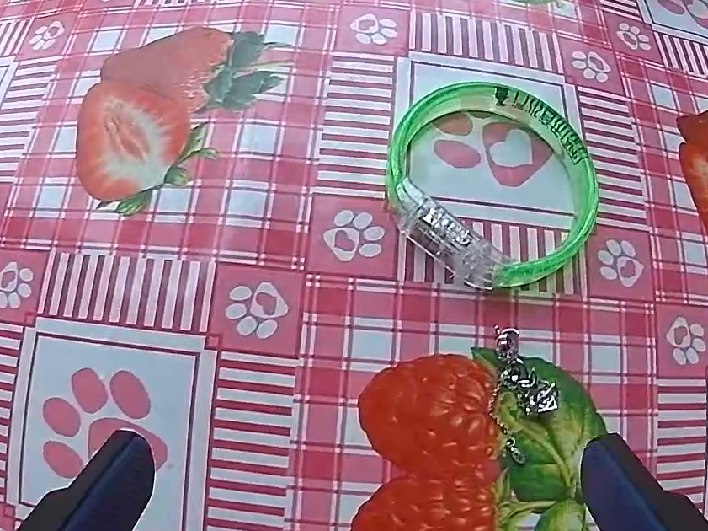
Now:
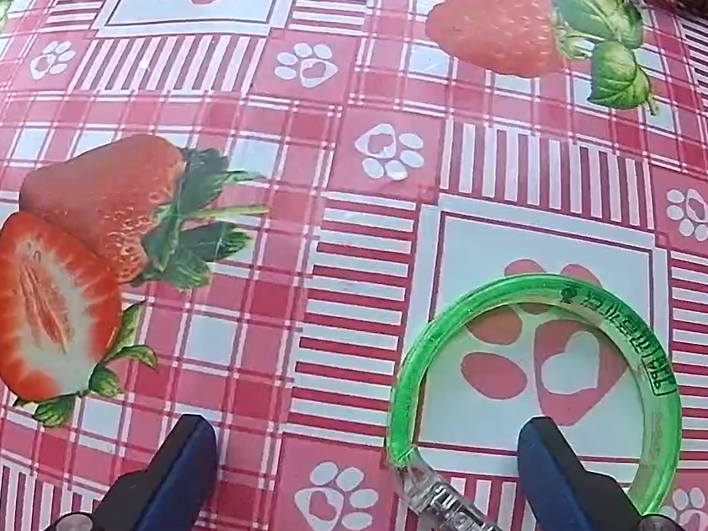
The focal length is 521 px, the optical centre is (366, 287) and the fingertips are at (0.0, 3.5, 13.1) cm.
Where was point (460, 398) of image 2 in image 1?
[435, 167]
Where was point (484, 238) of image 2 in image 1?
[441, 75]
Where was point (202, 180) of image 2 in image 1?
[246, 49]
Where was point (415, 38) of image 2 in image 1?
out of view
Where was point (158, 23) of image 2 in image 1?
out of view
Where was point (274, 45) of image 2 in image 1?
out of view
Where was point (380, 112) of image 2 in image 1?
[365, 8]
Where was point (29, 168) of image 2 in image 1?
[107, 54]
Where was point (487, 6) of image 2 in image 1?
out of view
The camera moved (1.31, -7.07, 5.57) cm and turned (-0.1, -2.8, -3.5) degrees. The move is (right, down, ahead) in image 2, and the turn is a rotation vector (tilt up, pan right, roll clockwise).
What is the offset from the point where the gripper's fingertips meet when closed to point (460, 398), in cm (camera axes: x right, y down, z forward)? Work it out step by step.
In image 1: (435, 167)
Lens distortion: small
Without the rotation = (435, 167) rotated by (0.1, 2.8, 3.5) degrees = (468, 170)
Shift in y = 170 − 398 = -228 px
Pixels from centre = 170 − 287 = -117 px
Depth = (focal length × move down − pixels from centre × move ahead) / shift = (521 × (-7.07) − (-117) × 5.57) / (-228) = (-3683.47 − (-651.69)) / (-228) = -3031.78 / (-228) = 13.3 cm
Right of the camera = (x − centre x) × depth / focal length = (460 − 366) × 13.3 / 521 = 2.4 cm
Down from the camera = (y − centre y) × depth / focal length = (398 − 287) × 13.3 / 521 = 2.8 cm
Offset = (right, down, depth) − fingertips = (2.4, 2.8, 13.3) − (0.0, 3.5, 13.1) = (2.4, -0.7, 0.2) cm
Would the fingertips close on that exact spot? maybe
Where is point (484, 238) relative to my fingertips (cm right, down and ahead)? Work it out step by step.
In image 1: (441, 75)
Lens distortion: too large to triangulate
Depth ≈ 14.0 cm
Right of the camera = (x − centre x) × depth / focal length = (484 − 366) × 14.0 / 521 = 3.2 cm
Down from the camera = (y − centre y) × depth / focal length = (238 − 287) × 14.0 / 521 = -1.3 cm
Offset = (right, down, depth) − fingertips = (3.2, -1.3, 14.0) − (0.0, 3.5, 13.1) = (3.2, -4.8, 0.9) cm
Would the fingertips close on that exact spot? no
